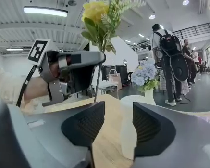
Operator: closest to cam between point [105, 69] and point [85, 42]?
Robot: point [105, 69]
Operator: closest to cam between point [70, 33] and point [63, 25]?
Robot: point [63, 25]
Operator: closest to cam between point [159, 13] and point [154, 98]?
Robot: point [154, 98]
